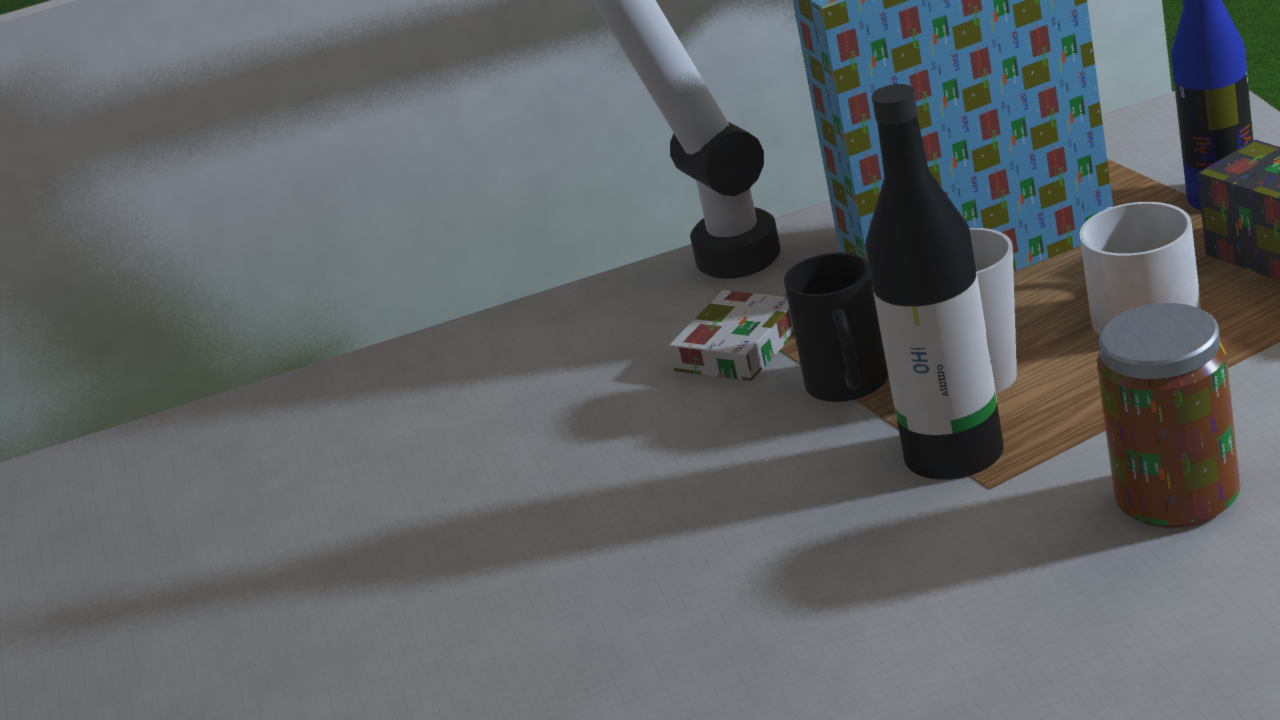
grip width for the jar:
0.09 meters.
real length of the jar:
0.16 meters.
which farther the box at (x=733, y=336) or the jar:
The box.
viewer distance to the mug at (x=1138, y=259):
1.97 meters.
